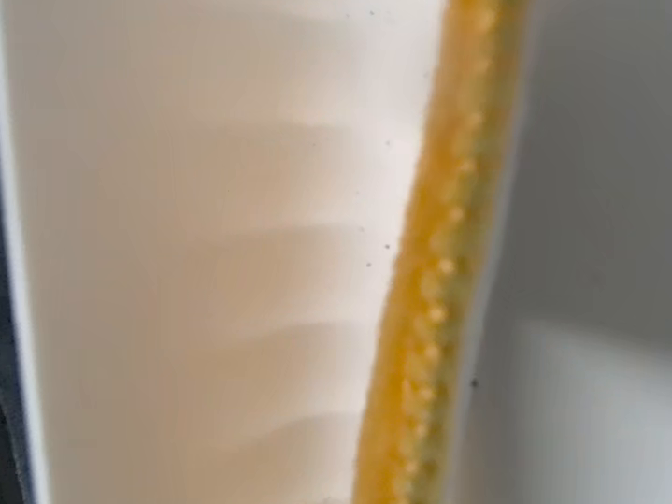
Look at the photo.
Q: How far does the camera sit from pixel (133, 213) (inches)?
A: 4.8 inches.
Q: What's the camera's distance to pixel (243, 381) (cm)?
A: 14.3 centimeters.
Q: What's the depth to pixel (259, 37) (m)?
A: 0.127 meters.
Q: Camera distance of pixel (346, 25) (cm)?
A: 13.5 centimeters.
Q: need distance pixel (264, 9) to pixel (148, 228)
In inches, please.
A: 1.8 inches.
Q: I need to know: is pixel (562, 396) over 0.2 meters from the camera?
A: No.
